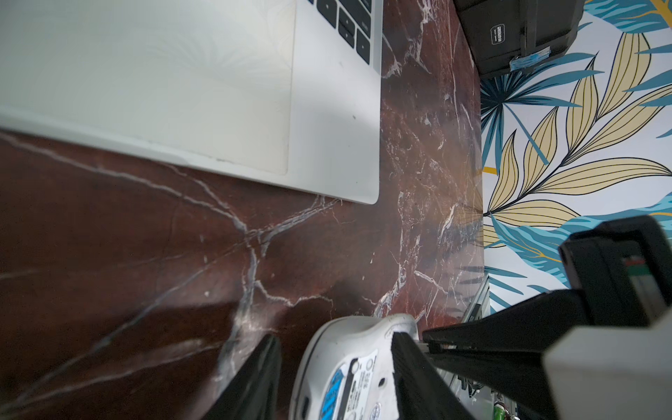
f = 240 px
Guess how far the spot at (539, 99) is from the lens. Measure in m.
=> about 0.616 meters
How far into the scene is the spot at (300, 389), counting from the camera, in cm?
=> about 10.1 centimeters
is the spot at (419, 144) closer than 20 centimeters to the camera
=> nope
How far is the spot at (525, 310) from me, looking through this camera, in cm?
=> about 10.7 centimeters
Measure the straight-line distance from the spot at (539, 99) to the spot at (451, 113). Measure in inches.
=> about 16.9 inches
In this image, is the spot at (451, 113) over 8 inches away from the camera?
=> yep
